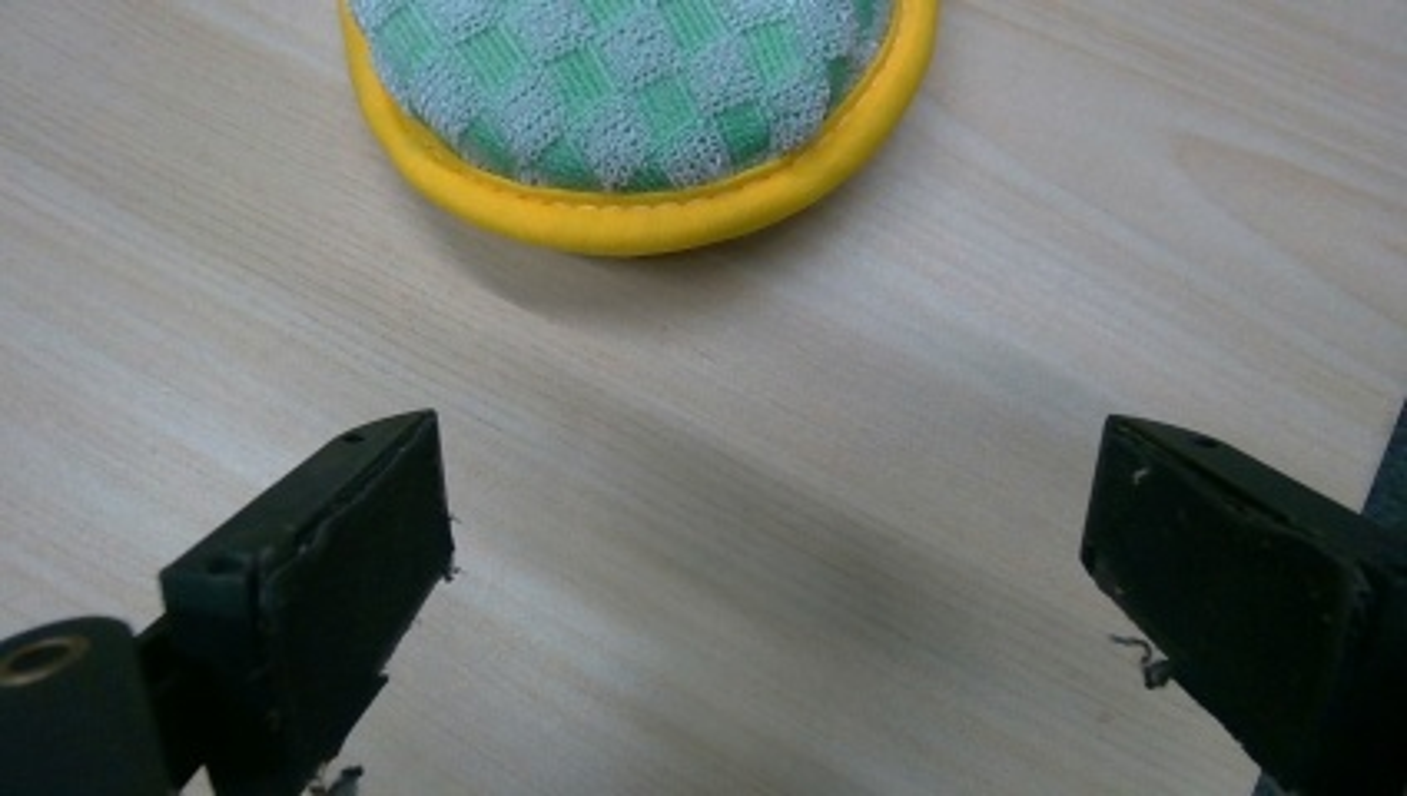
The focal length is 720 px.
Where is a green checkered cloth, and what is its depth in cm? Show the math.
Location: (589, 94)
Edge pixels: (393, 96), (844, 96)
Apparent span = 844 - 393 = 451 px
Physical span ≈ 7.8 cm
Distance from the camera = focal length * physical span / apparent span = 720 * 7.8 / 451 = 12.5 cm
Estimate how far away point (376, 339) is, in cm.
14.5
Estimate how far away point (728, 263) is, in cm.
14.5
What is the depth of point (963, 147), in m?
0.147
